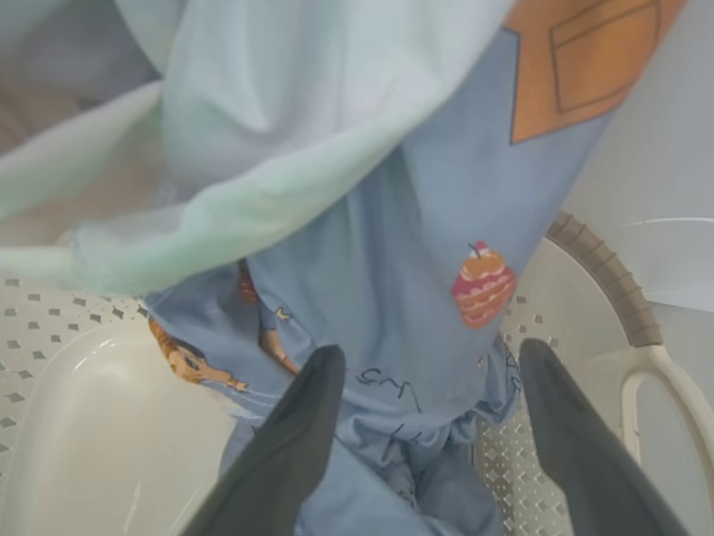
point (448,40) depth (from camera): 0.060 meters
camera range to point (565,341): 0.177 meters
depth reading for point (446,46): 0.061 meters
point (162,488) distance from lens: 0.240 meters
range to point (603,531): 0.056 meters
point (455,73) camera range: 0.062 meters
